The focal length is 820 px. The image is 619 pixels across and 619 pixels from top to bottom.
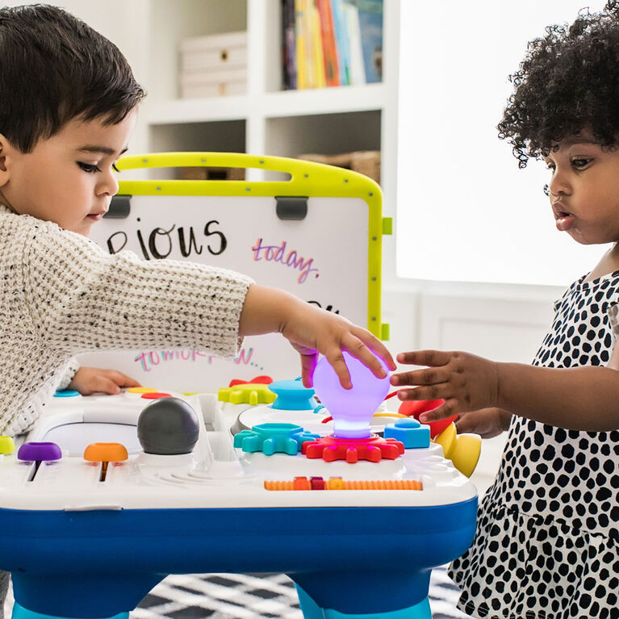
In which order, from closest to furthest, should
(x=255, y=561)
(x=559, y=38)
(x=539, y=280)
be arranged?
(x=255, y=561) → (x=559, y=38) → (x=539, y=280)

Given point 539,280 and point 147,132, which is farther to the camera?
point 147,132

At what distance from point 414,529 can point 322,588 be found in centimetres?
8

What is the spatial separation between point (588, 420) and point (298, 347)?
27 centimetres

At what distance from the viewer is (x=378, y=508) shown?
54 cm

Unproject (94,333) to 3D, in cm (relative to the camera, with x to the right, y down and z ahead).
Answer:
(-16, 2, 61)

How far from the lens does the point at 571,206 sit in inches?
34.7

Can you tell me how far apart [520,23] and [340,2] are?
47 centimetres

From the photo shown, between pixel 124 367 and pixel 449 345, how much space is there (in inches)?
43.2

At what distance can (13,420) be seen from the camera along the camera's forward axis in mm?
691

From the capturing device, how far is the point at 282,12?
2.27 m

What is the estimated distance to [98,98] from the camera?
714 mm

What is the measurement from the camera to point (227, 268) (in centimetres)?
115

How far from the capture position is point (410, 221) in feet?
7.24

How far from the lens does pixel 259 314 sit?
623mm

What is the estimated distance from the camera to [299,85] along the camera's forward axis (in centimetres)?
225

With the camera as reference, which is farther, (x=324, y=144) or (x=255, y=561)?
(x=324, y=144)

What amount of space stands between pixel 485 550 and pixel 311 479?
15.4 inches

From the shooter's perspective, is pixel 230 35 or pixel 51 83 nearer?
pixel 51 83

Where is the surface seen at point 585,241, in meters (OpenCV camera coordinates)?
(0.31, -0.08, 0.91)

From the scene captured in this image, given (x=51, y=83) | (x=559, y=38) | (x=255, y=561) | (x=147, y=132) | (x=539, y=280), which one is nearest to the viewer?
(x=255, y=561)

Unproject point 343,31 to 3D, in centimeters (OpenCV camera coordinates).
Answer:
(9, -74, 217)

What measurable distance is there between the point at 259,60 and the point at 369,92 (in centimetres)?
35
